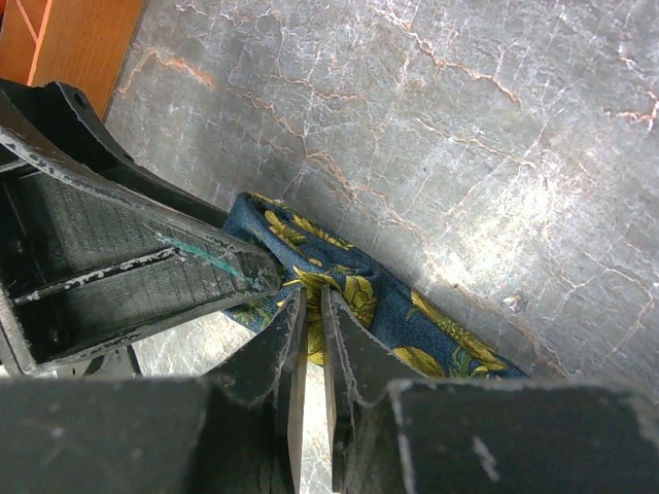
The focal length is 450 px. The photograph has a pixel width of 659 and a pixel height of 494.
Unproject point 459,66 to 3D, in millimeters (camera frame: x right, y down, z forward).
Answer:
(41, -57, 141)

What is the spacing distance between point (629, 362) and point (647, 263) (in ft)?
0.08

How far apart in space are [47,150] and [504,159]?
13.7 cm

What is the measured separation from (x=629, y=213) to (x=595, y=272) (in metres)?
0.02

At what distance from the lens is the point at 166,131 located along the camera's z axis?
0.26 meters

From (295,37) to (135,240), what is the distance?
11.0 cm

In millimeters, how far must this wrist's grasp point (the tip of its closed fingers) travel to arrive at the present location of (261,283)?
19

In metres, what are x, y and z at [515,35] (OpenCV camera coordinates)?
(0.054, -0.062, 0.131)

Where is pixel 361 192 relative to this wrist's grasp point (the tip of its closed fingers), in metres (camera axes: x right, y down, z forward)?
(0.017, -0.037, 0.017)

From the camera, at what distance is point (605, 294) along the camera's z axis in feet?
0.38

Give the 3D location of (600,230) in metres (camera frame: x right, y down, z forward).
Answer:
(0.070, -0.004, 0.116)

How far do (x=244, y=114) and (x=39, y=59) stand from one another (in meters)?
0.16

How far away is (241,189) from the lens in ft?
0.70

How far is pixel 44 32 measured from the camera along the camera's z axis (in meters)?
0.26

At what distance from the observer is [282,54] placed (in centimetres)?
19.4

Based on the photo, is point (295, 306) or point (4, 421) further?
point (295, 306)

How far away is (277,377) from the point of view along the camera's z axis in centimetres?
7.9

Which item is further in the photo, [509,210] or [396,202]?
[396,202]

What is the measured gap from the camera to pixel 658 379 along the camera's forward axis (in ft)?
0.36

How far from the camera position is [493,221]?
134 mm

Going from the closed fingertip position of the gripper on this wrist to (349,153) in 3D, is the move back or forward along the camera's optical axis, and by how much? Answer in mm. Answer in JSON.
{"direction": "forward", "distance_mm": 21}

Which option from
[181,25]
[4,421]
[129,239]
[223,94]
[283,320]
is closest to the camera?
[4,421]

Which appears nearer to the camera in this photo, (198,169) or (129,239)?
(129,239)

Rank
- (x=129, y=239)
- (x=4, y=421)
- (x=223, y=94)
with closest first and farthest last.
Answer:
(x=4, y=421) → (x=129, y=239) → (x=223, y=94)

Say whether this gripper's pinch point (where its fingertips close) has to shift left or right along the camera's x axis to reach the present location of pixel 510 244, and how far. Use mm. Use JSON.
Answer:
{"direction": "right", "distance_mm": 58}

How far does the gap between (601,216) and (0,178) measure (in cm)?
17.3

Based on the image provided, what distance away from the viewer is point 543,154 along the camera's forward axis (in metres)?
0.12
